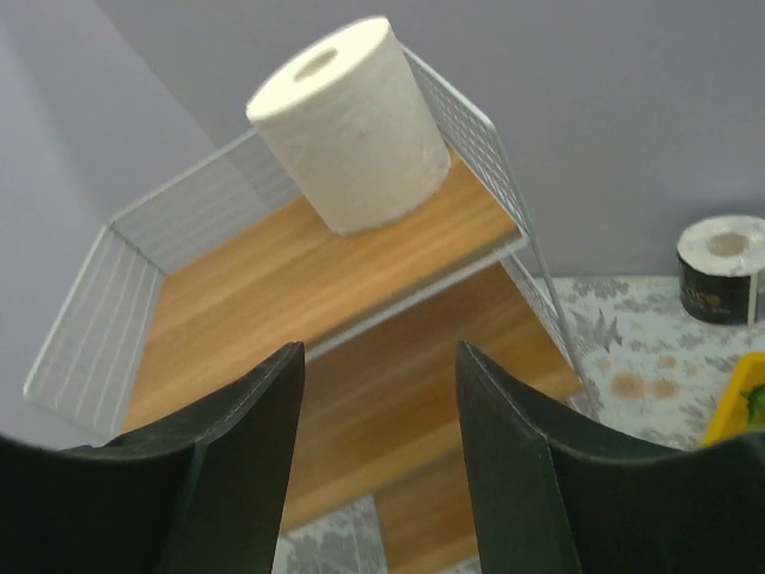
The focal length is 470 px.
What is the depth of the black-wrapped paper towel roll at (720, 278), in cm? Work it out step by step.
Actual size ≈ 13.0 cm
Opposite edges: (720, 217), (720, 323)
Size in pixels = 323 - 217 = 106 px
Depth = focal length · actual size / size in pixels = 470 · 13.0 / 106 = 57.6 cm
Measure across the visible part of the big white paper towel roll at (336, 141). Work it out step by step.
Actual size ≈ 10.0 cm
Opposite edges: (285, 169), (421, 96)
Size in pixels = √((421 - 285)² + (169 - 96)²) = 154 px
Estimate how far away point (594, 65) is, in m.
0.51
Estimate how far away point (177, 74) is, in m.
0.75
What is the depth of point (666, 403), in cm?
55.8
